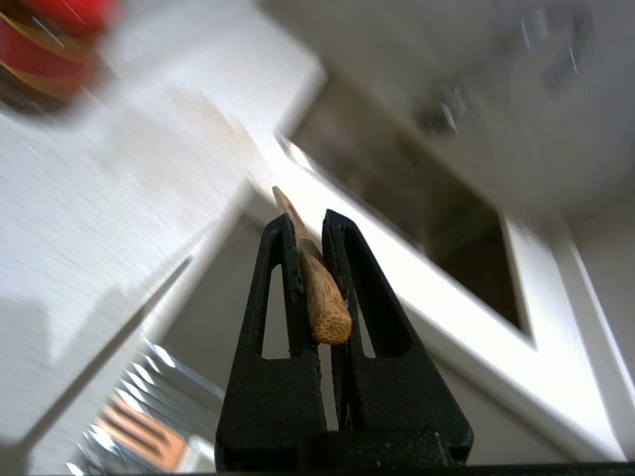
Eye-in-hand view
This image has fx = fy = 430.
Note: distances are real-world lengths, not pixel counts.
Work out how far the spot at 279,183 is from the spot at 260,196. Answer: around 3.9 centimeters
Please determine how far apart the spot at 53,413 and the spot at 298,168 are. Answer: around 34.9 centimeters
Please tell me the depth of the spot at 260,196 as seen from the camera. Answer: around 43.1 centimeters
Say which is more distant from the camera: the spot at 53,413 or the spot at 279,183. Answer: the spot at 279,183
